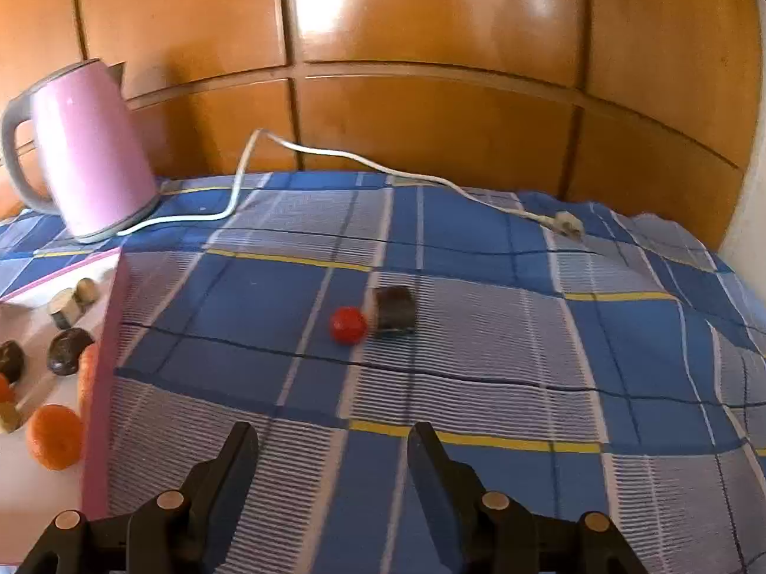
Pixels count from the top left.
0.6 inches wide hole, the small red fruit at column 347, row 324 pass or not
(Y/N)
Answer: N
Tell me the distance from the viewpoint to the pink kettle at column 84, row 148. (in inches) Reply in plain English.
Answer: Measured from the camera, the pink kettle at column 84, row 148 is 12.5 inches away.
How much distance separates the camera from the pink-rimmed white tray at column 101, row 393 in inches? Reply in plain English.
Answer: The distance from the camera to the pink-rimmed white tray at column 101, row 393 is 7.8 inches.
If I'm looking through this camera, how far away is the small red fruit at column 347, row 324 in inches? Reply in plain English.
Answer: The small red fruit at column 347, row 324 has a depth from the camera of 9.5 inches.
